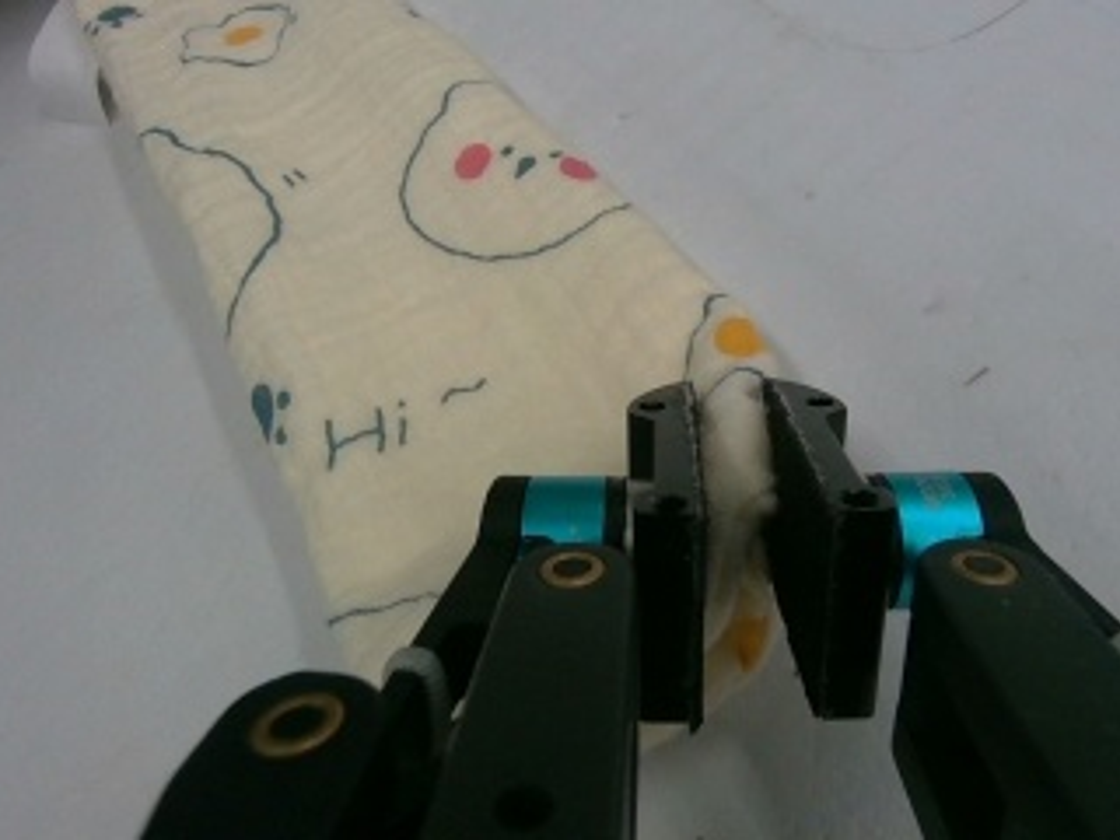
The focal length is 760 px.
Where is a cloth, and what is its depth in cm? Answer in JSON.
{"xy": [456, 302], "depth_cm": 14.0}
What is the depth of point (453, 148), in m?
0.17
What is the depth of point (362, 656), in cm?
9.9
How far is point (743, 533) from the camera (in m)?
0.09
